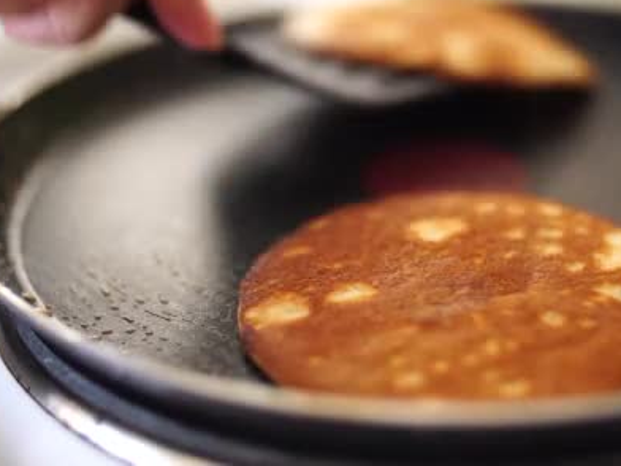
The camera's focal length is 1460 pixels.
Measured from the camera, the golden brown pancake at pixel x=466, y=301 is 38.0cm away.
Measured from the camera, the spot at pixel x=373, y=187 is 46.3cm away.
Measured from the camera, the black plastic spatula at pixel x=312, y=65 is 49.6cm away.
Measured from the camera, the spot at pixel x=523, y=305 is 37.6cm away.
